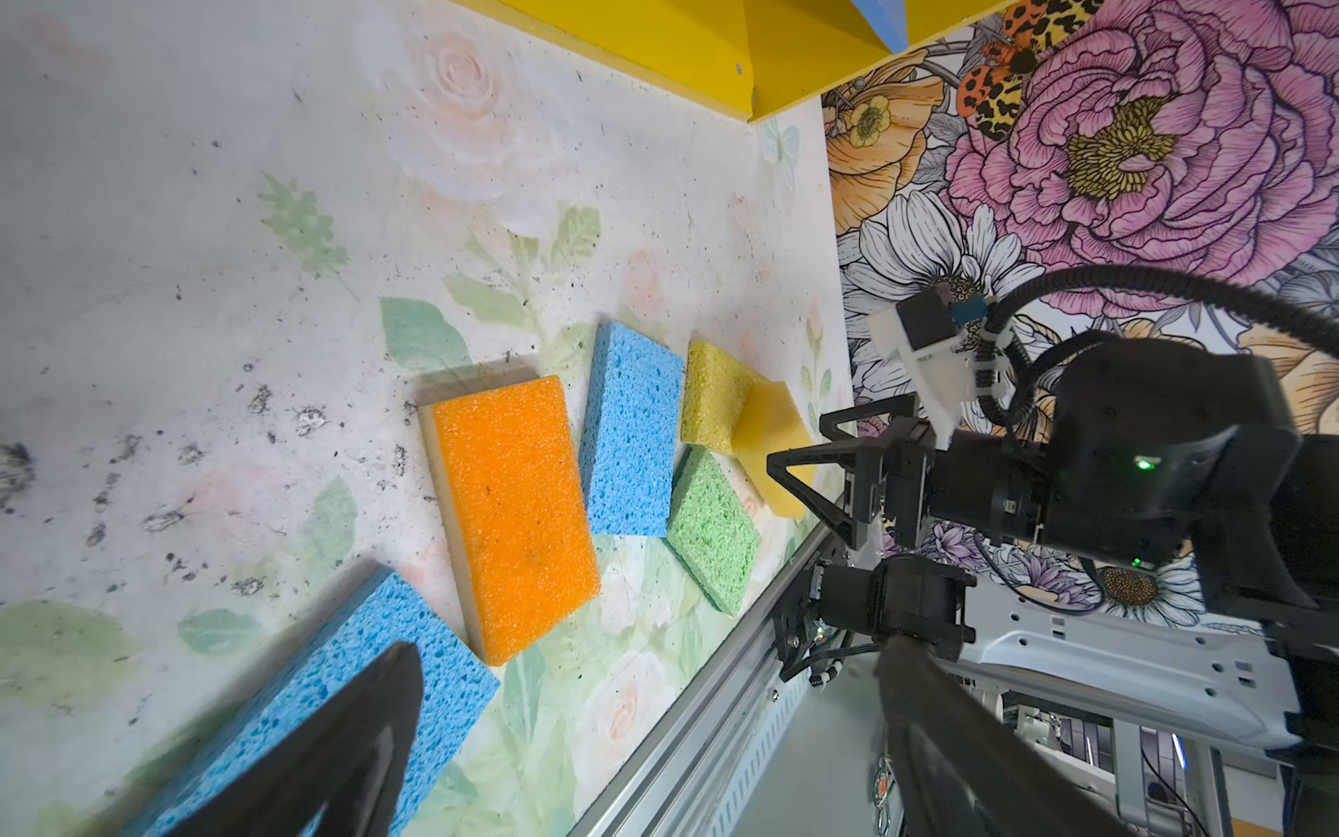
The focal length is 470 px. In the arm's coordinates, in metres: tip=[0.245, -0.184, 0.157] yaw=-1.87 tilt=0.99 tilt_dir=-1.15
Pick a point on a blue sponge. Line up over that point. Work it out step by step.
Blue sponge: pixel (634, 396)
Going straight down, the gripper lands at: (376, 570)
Error right in the image ≈ 0.145 m
Error up in the image ≈ 0.078 m
Image right, in the arm's axes = (cos(yaw), sin(yaw)) = (cos(-1.87), sin(-1.87)) = (-0.295, -0.956)
Image up, in the arm's axes = (-sin(yaw), cos(yaw)) = (0.956, -0.295)
Move = error right × image right + error up × image up = 0.145 × (-0.295, -0.956) + 0.078 × (0.956, -0.295) = (0.032, -0.162) m
New position = tip + move = (0.245, -0.184) + (0.032, -0.162) = (0.277, -0.346) m
Length of the move = √(0.032² + (-0.162)²) = 0.165 m
Lined up already (within 0.02 m)? 0.165 ≥ 0.02, so no
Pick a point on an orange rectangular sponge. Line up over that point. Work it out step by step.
Orange rectangular sponge: pixel (499, 434)
Going straight down, the gripper lands at: (376, 570)
Error right in the image ≈ 0.046 m
Error up in the image ≈ 0.052 m
Image right, in the arm's axes = (cos(yaw), sin(yaw)) = (cos(-1.87), sin(-1.87)) = (-0.295, -0.956)
Image up, in the arm's axes = (-sin(yaw), cos(yaw)) = (0.956, -0.295)
Move = error right × image right + error up × image up = 0.046 × (-0.295, -0.956) + 0.052 × (0.956, -0.295) = (0.036, -0.059) m
New position = tip + move = (0.245, -0.184) + (0.036, -0.059) = (0.281, -0.243) m
Length of the move = √(0.036² + (-0.059)²) = 0.069 m
Lined up already (within 0.02 m)? 0.069 ≥ 0.02, so no
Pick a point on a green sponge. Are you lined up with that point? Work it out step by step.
Green sponge: pixel (713, 538)
Going straight down, the gripper lands at: (376, 570)
Error right in the image ≈ 0.235 m
Error up in the image ≈ -0.015 m, after correcting for the viewing angle (in raw pixels, the point is above the landing spot)
Image right, in the arm's axes = (cos(yaw), sin(yaw)) = (cos(-1.87), sin(-1.87)) = (-0.295, -0.956)
Image up, in the arm's axes = (-sin(yaw), cos(yaw)) = (0.956, -0.295)
Move = error right × image right + error up × image up = 0.235 × (-0.295, -0.956) + (-0.015) × (0.956, -0.295) = (-0.084, -0.220) m
New position = tip + move = (0.245, -0.184) + (-0.084, -0.220) = (0.161, -0.404) m
Length of the move = √((-0.084)² + (-0.220)²) = 0.235 m
Lined up (within 0.02 m)? 0.235 ≥ 0.02, so no
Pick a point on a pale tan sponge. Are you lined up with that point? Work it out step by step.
Pale tan sponge: pixel (769, 428)
Going straight down, the gripper lands at: (376, 570)
Error right in the image ≈ 0.284 m
Error up in the image ≈ 0.064 m
Image right, in the arm's axes = (cos(yaw), sin(yaw)) = (cos(-1.87), sin(-1.87)) = (-0.295, -0.956)
Image up, in the arm's axes = (-sin(yaw), cos(yaw)) = (0.956, -0.295)
Move = error right × image right + error up × image up = 0.284 × (-0.295, -0.956) + 0.064 × (0.956, -0.295) = (-0.023, -0.290) m
New position = tip + move = (0.245, -0.184) + (-0.023, -0.290) = (0.222, -0.474) m
Length of the move = √((-0.023)² + (-0.290)²) = 0.291 m
Lined up (within 0.02 m)? 0.291 ≥ 0.02, so no
